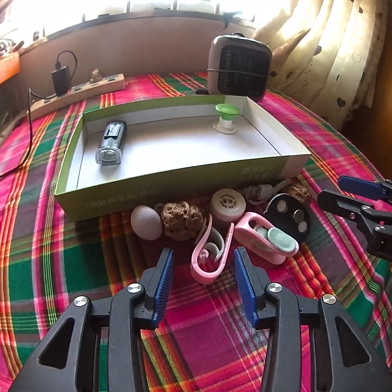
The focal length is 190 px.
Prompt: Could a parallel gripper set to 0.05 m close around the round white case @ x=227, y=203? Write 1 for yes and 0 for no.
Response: 1

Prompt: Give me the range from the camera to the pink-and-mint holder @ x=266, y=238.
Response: 0.122 m

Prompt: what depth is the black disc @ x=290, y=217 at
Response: 0.137 m

